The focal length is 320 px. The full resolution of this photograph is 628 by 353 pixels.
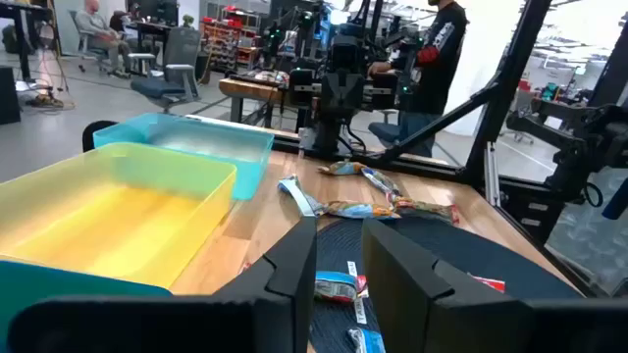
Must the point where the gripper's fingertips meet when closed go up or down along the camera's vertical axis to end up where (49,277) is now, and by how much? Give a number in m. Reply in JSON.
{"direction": "down", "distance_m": 0.048}

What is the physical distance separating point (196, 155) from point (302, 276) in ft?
1.412

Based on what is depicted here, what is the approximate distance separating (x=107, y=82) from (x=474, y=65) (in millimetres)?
5066

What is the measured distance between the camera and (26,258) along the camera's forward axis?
0.313 meters

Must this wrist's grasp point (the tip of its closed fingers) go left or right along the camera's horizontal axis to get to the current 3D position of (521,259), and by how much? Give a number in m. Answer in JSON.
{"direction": "right", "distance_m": 0.300}

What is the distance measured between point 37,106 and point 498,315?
4549 mm

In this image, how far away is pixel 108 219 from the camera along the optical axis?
15.58 inches

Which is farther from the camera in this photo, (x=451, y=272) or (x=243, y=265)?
(x=243, y=265)

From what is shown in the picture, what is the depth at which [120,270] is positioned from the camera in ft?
1.052

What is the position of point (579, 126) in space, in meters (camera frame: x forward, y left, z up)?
(0.740, -0.620, 0.127)

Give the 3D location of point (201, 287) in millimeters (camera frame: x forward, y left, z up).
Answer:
(320, 116, -109)

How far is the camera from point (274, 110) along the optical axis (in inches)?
79.21

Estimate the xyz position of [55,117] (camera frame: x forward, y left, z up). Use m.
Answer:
(3.192, 2.648, 0.635)

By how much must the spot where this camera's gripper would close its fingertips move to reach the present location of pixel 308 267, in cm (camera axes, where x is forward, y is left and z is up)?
(-3.3, 1.2, -0.2)

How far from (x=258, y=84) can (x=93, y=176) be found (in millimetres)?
1543

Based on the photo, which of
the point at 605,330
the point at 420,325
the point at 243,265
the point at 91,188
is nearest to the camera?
the point at 605,330

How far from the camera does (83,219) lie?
38.6 cm

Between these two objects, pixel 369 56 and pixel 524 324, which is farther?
pixel 369 56

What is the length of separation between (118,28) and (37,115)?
71.38 inches

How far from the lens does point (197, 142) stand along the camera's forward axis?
0.687 meters

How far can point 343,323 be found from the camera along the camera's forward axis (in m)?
0.306

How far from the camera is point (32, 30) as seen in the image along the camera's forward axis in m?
3.449

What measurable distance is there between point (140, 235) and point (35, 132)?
3304 mm

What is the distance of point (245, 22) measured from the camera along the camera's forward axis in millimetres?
4060

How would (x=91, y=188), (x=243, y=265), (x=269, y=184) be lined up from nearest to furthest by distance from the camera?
(x=243, y=265) < (x=91, y=188) < (x=269, y=184)

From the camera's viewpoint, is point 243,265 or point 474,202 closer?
point 243,265

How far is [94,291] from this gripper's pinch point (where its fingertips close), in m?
0.204
